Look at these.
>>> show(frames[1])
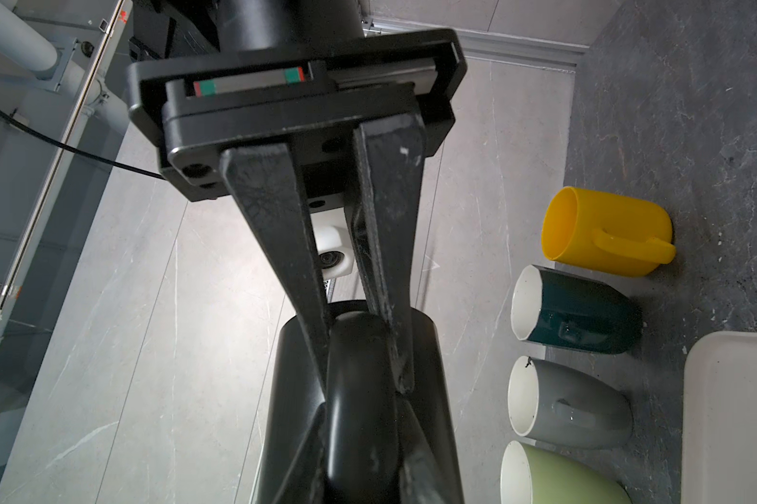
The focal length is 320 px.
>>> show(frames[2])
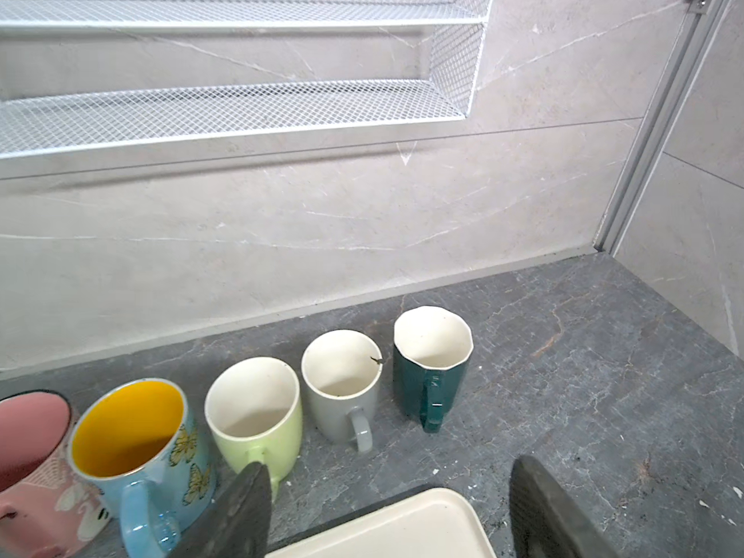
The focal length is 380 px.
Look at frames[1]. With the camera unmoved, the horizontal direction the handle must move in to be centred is left.
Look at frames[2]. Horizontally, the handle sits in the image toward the left.
